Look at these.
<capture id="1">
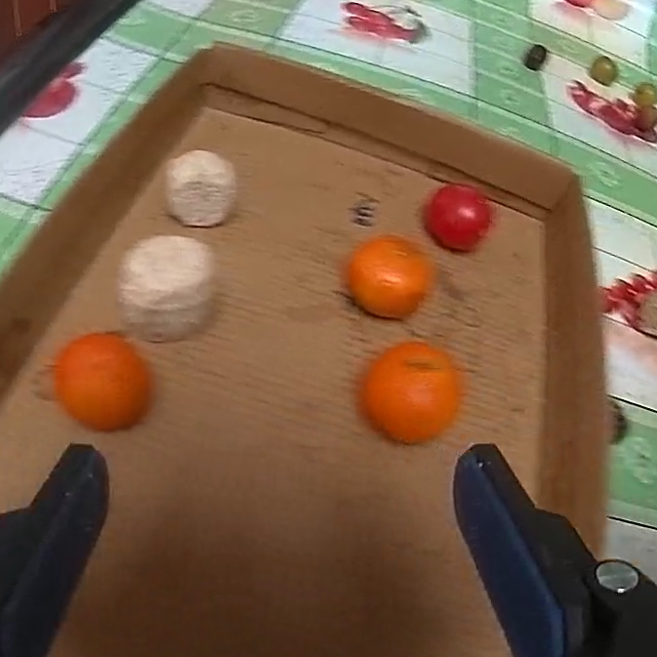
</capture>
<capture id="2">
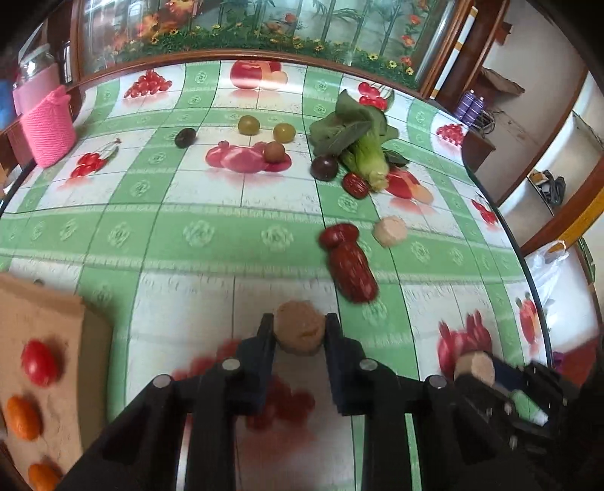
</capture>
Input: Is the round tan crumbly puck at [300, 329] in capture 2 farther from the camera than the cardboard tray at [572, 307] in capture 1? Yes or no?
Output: no
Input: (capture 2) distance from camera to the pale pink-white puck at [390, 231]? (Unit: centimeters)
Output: roughly 17.7 cm
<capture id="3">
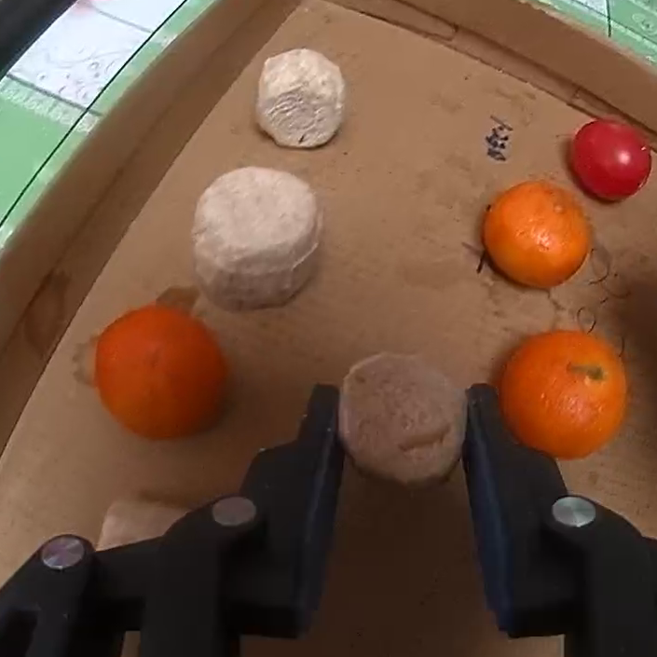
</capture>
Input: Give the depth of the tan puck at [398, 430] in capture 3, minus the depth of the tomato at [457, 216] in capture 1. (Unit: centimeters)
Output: -15.3 cm
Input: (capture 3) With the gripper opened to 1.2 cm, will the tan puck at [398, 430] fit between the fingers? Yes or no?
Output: no
